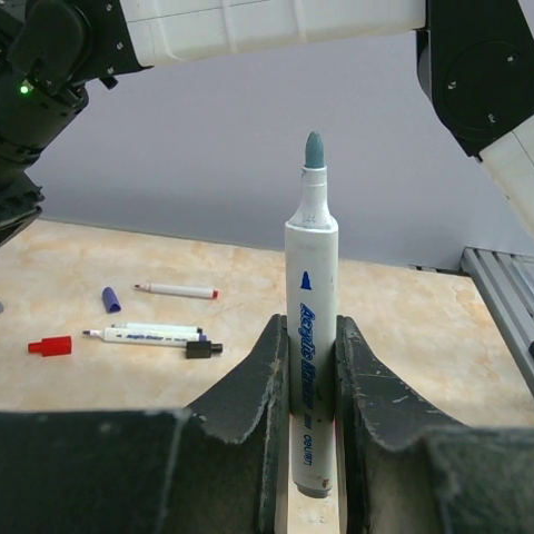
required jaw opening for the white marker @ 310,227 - 1.2cm
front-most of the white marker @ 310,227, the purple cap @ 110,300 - the white marker
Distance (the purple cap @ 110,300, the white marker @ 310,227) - 42.9cm
